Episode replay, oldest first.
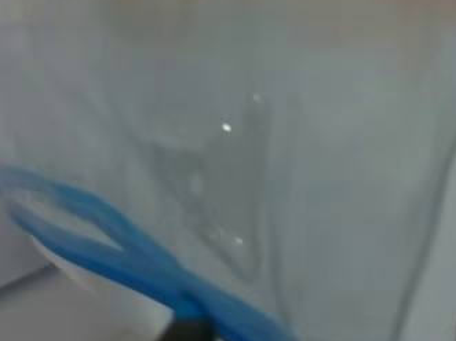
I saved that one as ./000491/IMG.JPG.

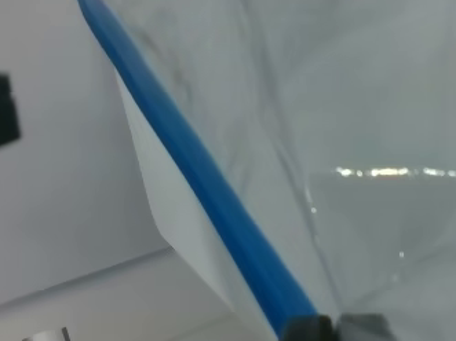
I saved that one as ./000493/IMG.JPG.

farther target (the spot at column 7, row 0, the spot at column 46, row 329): the spot at column 46, row 329
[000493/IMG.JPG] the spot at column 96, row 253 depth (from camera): 83.6 centimeters
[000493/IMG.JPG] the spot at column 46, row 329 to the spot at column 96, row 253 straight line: 31.2 centimeters
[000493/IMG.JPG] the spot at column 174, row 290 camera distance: 115.2 centimeters
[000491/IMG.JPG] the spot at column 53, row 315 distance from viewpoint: 114.4 centimeters
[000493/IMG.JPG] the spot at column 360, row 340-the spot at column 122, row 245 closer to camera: the spot at column 360, row 340
